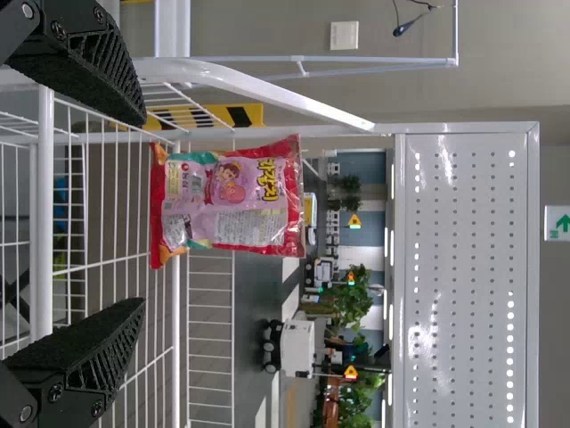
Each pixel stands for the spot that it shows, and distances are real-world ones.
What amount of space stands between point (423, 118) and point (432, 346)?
121.9cm

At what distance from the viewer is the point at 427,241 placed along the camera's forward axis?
495mm

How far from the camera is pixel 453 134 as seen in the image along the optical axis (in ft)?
1.607

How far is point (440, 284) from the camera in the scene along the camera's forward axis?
0.493 m

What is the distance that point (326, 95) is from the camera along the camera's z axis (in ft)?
4.937

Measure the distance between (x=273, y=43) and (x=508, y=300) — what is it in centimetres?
143.4

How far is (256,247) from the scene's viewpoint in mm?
498

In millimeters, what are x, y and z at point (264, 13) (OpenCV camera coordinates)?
(-91, -886, 1565)

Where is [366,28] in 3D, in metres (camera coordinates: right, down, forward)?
(0.350, -0.777, 1.480)

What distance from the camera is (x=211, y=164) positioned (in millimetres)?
485

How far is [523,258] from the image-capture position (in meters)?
0.476

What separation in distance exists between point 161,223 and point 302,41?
52.38 inches

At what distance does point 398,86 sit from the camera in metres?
1.444

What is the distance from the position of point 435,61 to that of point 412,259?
1.001 m

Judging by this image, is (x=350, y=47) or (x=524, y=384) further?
(x=350, y=47)

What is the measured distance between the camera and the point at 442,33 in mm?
1409

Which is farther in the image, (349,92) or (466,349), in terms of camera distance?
(349,92)

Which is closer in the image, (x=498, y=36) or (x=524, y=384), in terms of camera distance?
(x=524, y=384)

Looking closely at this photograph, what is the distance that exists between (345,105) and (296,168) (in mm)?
1093

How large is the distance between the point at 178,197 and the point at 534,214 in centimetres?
48.5

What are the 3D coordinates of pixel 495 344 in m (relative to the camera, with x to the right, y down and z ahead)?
(0.295, 0.187, 0.483)
